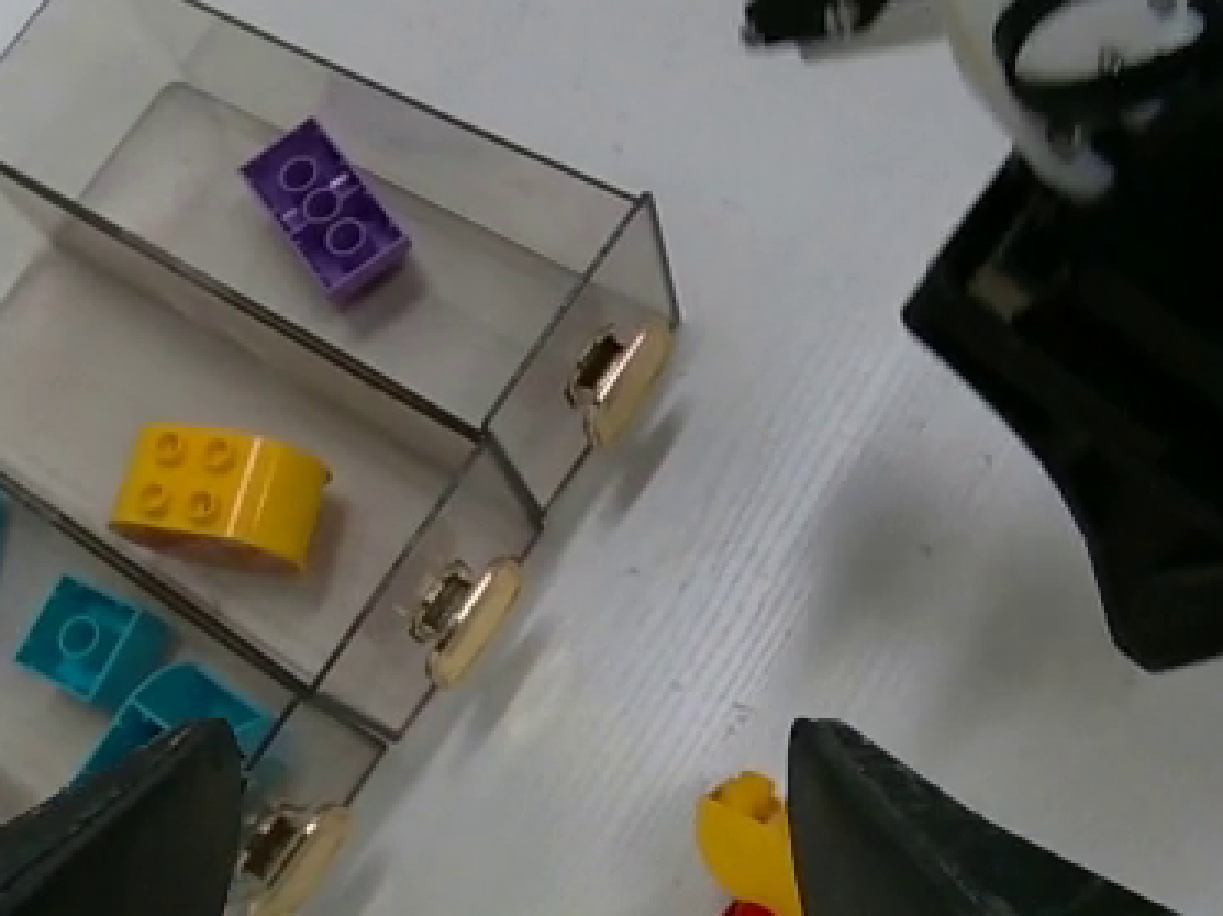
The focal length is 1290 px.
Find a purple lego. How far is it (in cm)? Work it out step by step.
Pixel: (304, 182)
Edge pixels: (292, 235), (365, 184)
Apparent span = √((365 - 292)² + (235 - 184)²) = 89 px
Actual span ≈ 2.9 cm
Depth = focal length · actual span / apparent span = 1290 · 2.9 / 89 = 42.0 cm
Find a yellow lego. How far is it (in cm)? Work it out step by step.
Pixel: (225, 495)
Edge pixels: (127, 474), (317, 515)
Apparent span = √((317 - 127)² + (515 - 474)²) = 194 px
Actual span ≈ 5.7 cm
Depth = focal length · actual span / apparent span = 1290 · 5.7 / 194 = 37.9 cm
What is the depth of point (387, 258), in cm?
40.3
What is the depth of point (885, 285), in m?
0.387
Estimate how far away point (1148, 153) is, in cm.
19.0
